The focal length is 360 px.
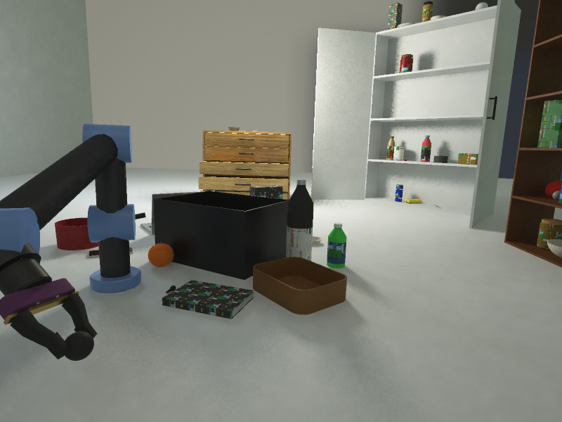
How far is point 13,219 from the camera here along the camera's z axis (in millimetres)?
569

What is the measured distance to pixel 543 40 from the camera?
152.4 cm

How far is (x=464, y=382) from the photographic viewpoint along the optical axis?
0.661m

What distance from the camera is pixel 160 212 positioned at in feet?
4.178

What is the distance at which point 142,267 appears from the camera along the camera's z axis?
121.4 centimetres

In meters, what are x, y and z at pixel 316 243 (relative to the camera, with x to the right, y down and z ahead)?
(0.156, 0.144, 1.576)

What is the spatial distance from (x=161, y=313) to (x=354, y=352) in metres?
0.477

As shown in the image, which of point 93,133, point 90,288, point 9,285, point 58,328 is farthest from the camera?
point 90,288

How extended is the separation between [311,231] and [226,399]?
671mm

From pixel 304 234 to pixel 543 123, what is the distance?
3.772 ft

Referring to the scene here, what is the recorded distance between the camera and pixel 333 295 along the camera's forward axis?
95.7 centimetres

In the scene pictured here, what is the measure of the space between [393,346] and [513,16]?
228.1 centimetres

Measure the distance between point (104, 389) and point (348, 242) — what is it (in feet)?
3.876

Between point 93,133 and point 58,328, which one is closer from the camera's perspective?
point 58,328

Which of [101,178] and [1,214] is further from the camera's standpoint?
[101,178]

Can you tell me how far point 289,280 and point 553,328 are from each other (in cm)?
68.9

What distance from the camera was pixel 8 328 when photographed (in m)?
0.800

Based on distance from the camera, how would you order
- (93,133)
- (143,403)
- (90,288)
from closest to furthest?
(143,403), (93,133), (90,288)

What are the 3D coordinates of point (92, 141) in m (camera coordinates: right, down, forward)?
(-0.478, -0.177, 0.906)

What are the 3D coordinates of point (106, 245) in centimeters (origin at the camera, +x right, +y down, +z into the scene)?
(-49.0, 9.8, 100.4)

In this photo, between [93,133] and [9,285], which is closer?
[9,285]

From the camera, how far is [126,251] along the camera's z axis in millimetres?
1040

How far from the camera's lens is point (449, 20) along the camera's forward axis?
94.08 inches
